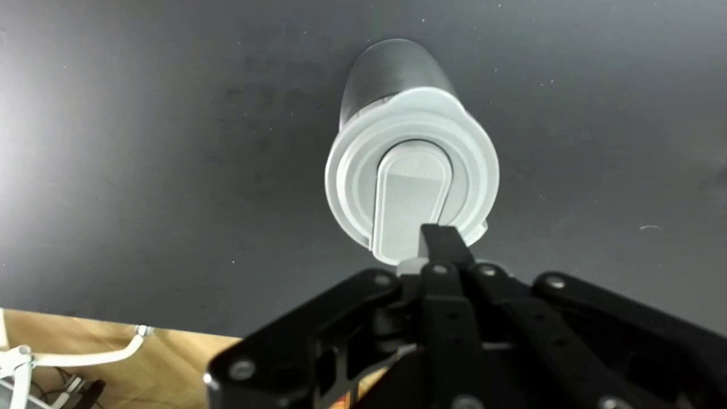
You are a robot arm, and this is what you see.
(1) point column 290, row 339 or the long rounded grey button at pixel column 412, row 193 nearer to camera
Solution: Point column 290, row 339.
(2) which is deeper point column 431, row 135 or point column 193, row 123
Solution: Point column 193, row 123.
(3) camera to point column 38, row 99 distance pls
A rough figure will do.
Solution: 44 centimeters.
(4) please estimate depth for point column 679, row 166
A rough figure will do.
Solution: 46 centimeters.
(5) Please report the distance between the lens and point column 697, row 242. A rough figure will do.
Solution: 50 centimeters.
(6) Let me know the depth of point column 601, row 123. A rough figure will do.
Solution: 44 centimeters.
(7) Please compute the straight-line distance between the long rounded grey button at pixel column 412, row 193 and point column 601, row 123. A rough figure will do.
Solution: 32 centimeters.
